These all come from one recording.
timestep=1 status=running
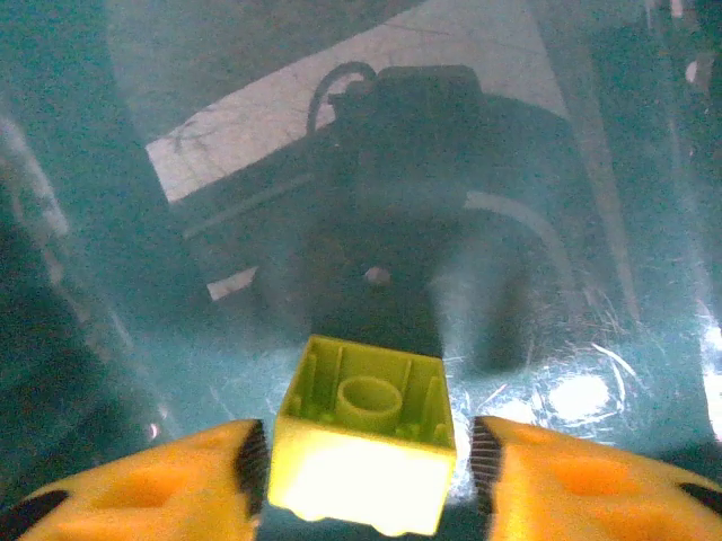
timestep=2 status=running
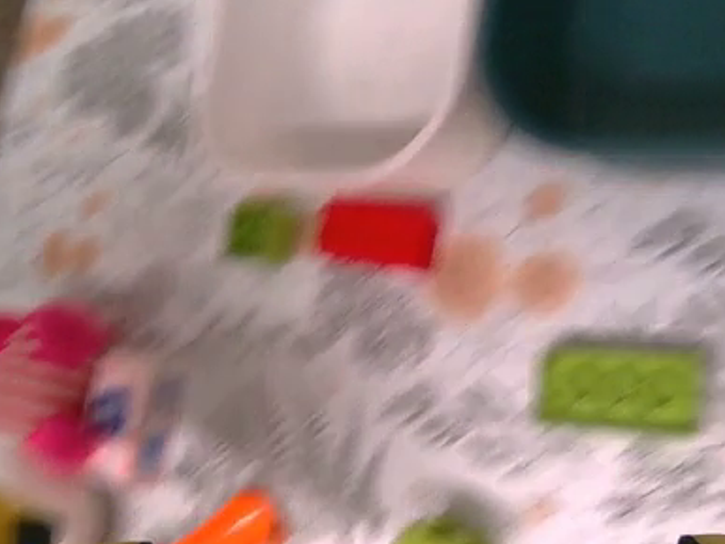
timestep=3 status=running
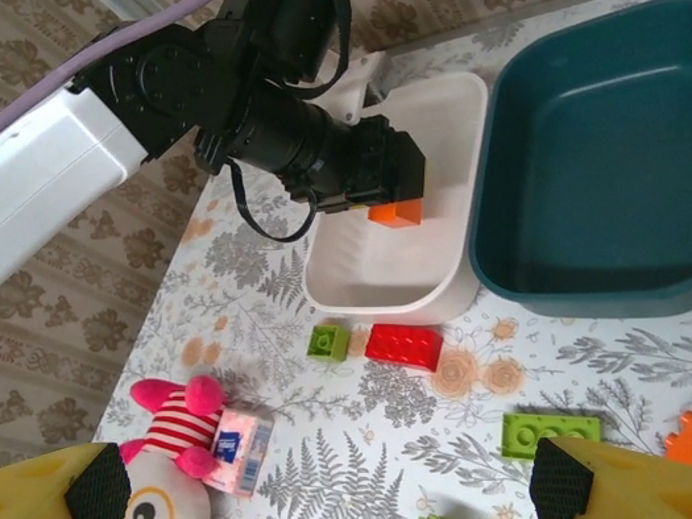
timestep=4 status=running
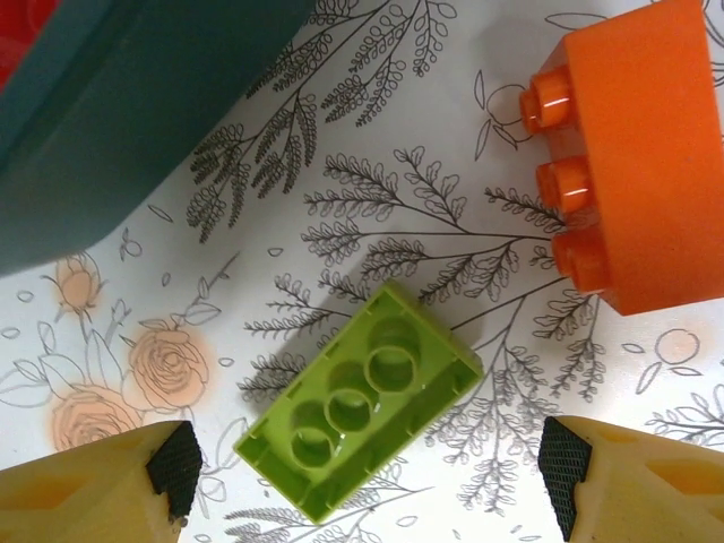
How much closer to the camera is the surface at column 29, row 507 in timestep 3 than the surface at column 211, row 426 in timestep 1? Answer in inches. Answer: 2.0 inches.
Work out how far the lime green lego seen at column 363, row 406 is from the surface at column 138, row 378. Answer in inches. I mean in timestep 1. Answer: Around 2.4 inches.
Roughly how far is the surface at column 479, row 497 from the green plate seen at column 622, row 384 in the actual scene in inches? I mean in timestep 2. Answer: Around 3.3 inches.
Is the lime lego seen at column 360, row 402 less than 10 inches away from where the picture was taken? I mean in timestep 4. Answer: Yes.
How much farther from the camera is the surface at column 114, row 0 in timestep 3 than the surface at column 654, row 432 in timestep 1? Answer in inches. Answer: 25.3 inches.
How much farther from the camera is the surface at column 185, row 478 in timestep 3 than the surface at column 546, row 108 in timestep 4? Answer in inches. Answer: 16.2 inches.
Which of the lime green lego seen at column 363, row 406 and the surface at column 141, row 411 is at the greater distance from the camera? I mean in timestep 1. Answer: The surface at column 141, row 411.
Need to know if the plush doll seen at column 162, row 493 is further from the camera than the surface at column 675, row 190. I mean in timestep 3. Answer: Yes.
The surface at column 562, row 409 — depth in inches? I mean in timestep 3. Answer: Around 14.4 inches.
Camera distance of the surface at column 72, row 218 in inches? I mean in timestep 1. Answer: Around 3.9 inches.
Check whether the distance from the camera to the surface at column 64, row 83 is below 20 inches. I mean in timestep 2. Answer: No.
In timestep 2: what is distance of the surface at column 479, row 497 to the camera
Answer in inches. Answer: Around 12.7 inches.
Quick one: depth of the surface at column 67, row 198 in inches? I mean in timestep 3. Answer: Around 10.5 inches.
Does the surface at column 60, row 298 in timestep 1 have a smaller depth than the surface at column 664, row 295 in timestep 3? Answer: Yes.
